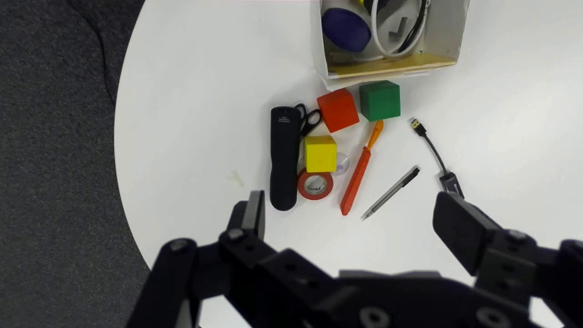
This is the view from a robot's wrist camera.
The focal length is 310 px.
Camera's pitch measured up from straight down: 24 degrees
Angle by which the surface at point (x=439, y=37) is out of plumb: 3 degrees
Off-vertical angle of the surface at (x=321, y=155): 86 degrees
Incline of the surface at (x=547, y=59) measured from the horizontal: 0 degrees
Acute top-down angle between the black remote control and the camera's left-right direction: 87 degrees
